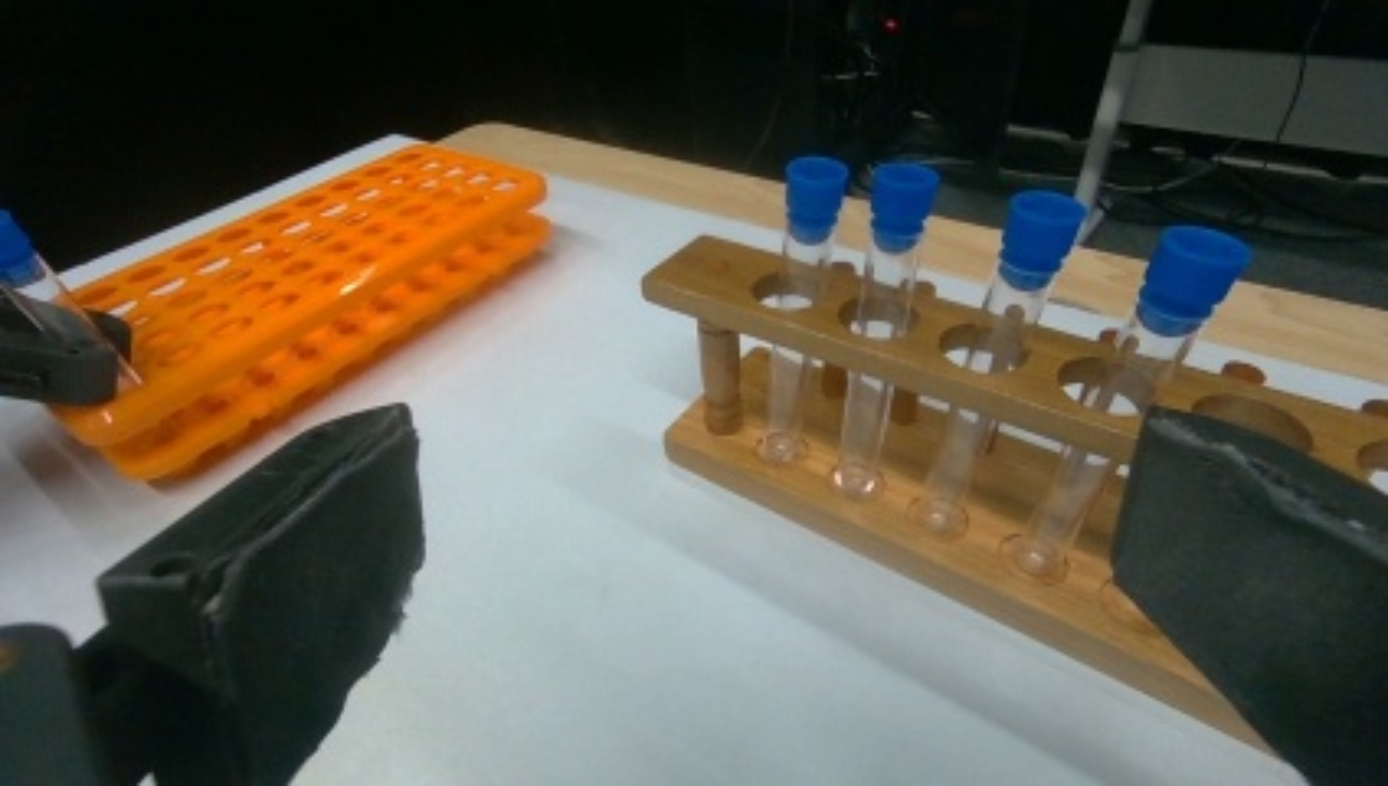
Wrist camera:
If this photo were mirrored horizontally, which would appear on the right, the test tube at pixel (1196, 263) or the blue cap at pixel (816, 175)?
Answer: the blue cap
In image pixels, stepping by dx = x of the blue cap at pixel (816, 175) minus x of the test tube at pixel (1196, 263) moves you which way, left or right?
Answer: left
